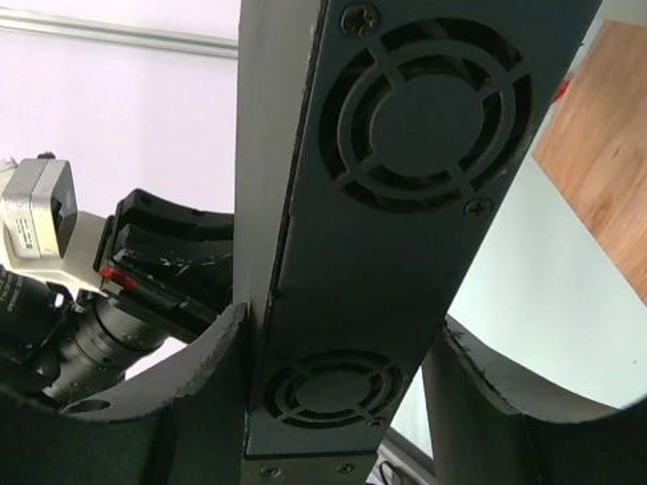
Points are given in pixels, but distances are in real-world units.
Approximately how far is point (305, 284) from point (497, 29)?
0.061 metres

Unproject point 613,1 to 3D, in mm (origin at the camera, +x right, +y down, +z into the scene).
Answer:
(180, -149, 307)

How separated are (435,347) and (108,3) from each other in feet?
3.092

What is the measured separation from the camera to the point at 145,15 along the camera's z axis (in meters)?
0.889

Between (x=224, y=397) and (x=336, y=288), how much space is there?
3.1cm

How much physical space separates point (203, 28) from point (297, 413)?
89.8 cm

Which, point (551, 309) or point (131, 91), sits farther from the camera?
point (131, 91)

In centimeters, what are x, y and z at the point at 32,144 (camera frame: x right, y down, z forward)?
(-50.0, -16.9, 90.5)

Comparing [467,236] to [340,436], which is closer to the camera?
[467,236]

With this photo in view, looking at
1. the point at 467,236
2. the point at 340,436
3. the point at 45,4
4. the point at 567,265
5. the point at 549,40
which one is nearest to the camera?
the point at 549,40

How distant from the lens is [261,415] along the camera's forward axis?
0.142 metres

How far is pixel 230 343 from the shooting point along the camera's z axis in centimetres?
11.1

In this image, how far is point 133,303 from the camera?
31.8 centimetres

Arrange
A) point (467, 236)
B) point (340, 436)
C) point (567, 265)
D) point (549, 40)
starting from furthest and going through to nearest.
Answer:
point (567, 265) > point (340, 436) > point (467, 236) > point (549, 40)

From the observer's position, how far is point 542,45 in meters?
0.078

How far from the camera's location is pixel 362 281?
11.1 cm

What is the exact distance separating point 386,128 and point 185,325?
269mm

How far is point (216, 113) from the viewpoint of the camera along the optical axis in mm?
975

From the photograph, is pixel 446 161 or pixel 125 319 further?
pixel 125 319

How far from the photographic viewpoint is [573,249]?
1.543ft

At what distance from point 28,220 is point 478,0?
0.930 ft

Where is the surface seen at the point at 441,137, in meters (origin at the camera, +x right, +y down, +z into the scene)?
(0.020, -0.018, 0.088)

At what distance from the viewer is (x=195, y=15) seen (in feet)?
2.904
